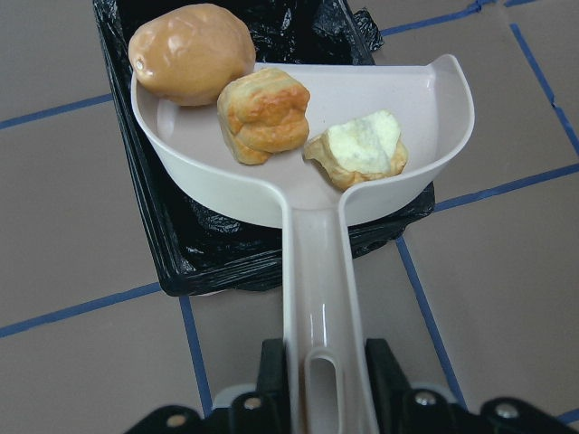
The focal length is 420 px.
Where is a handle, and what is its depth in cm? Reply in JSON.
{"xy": [320, 395], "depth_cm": 11.7}
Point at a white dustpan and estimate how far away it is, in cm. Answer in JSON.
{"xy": [304, 214], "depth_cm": 18.1}
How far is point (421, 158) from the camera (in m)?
0.26
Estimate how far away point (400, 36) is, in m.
0.53
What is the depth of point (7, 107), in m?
0.49
